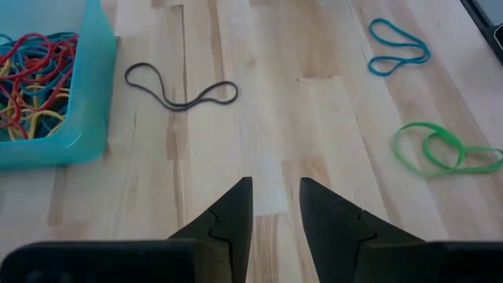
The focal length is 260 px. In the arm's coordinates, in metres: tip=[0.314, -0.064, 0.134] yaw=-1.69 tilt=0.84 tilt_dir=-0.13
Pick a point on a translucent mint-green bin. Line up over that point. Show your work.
Translucent mint-green bin: pixel (45, 16)
Where the gripper would land: (265, 234)
Error right in the image ≈ -0.249 m
Error up in the image ≈ 0.233 m
Image right, in the arm's axes = (cos(yaw), sin(yaw)) = (cos(-1.69), sin(-1.69)) = (-0.119, -0.993)
Image up, in the arm's axes = (-sin(yaw), cos(yaw)) = (0.993, -0.119)
Move = error right × image right + error up × image up = -0.249 × (-0.119, -0.993) + 0.233 × (0.993, -0.119) = (0.261, 0.220) m
Goal = tip + move = (0.314, -0.064) + (0.261, 0.220) = (0.575, 0.156) m
Distance to move = √(0.261² + 0.220²) = 0.341 m
Lined up to begin with (within 0.02 m)? 0.341 ≥ 0.02, so no
